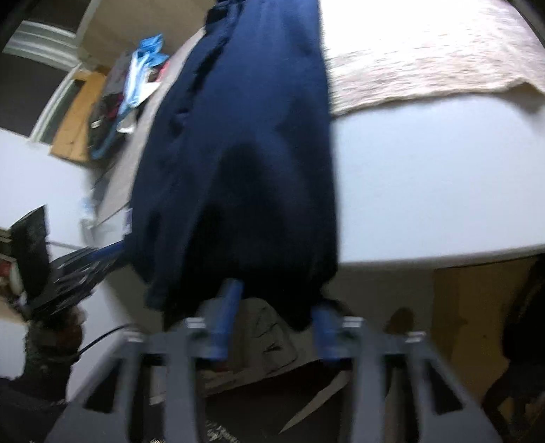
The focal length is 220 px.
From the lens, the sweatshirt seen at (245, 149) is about ten centimetres away.
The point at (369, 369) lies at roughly five centimetres from the camera.
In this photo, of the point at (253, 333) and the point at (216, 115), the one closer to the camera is the point at (216, 115).
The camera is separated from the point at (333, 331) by seven centimetres.
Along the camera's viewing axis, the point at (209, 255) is twelve centimetres out.
